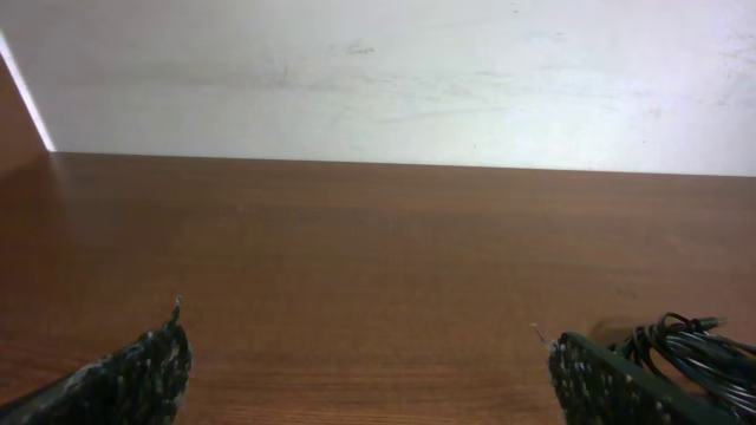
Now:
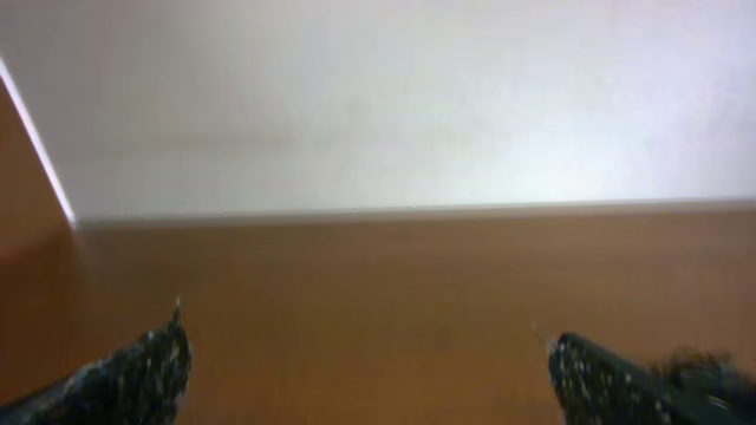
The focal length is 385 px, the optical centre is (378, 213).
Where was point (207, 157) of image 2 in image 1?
[195, 94]
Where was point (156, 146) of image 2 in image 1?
[140, 79]
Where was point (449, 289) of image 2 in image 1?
[440, 243]
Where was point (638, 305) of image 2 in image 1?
[628, 269]
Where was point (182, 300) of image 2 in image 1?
[166, 239]
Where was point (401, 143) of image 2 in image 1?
[400, 91]
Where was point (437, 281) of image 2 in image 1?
[429, 234]
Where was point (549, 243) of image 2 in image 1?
[545, 205]
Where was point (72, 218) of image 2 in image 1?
[53, 151]
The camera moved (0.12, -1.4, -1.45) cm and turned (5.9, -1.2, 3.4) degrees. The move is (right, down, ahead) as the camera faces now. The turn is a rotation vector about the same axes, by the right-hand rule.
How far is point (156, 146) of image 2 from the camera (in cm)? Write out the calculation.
In image 1: (140, 79)
Lens distortion: small
Corrected for the turn = (140, 79) rotated by (-5.9, 1.2, -3.4) degrees = (151, 137)
Parallax in y = 137 - 146 = -9 px, too small to triangulate
Depth: about 61.2 cm
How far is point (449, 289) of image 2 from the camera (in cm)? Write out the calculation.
In image 1: (440, 243)
Lens distortion: small
Corrected for the turn = (440, 243) rotated by (-5.9, 1.2, -3.4) degrees = (452, 279)
Parallax in y = 279 - 289 = -10 px
Pixels from centre = 279 - 213 = 66 px
Depth = (focal length * move down - pixels from centre * move ahead) / parallax = (385 * (-1.4) - 66 * (-1.45)) / (-10) = (-539 - (-95.7)) / (-10) = -443.3 / (-10) = 44.3 cm
